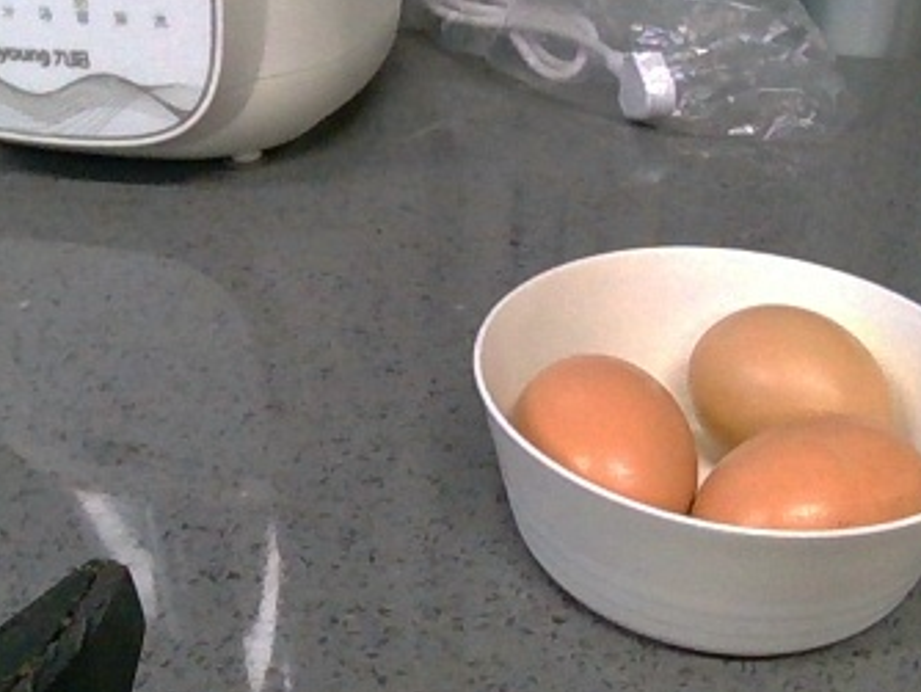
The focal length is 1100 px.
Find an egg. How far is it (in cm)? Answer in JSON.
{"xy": [594, 412], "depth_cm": 24.3}
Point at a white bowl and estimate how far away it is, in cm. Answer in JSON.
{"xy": [690, 583], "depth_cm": 21.4}
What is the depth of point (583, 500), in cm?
21.3
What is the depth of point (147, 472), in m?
0.29
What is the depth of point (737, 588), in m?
0.21
